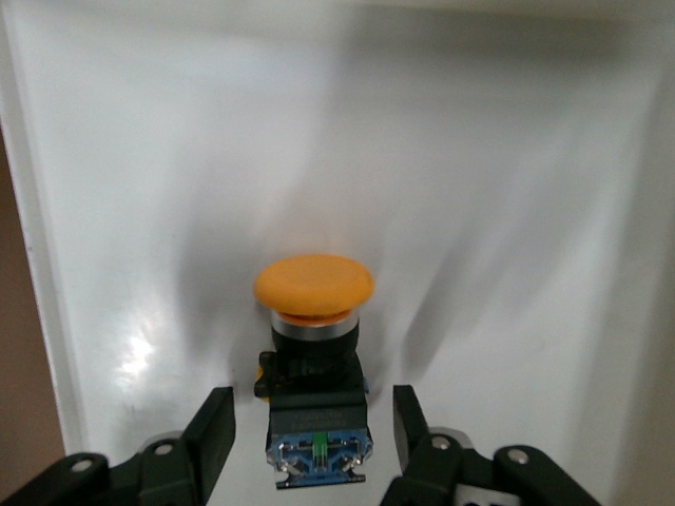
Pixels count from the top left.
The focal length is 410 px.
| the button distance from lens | 14.2 centimeters. |
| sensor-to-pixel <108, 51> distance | 12.9 centimeters. |
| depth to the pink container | Not in view. |
